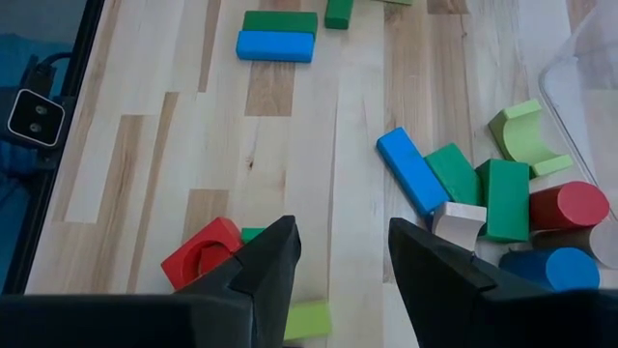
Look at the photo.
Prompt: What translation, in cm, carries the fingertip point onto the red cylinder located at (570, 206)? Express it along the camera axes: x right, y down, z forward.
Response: (15.5, 0.1, 9.0)

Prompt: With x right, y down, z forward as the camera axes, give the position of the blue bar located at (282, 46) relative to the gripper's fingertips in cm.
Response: (-4.3, -14.5, 19.6)

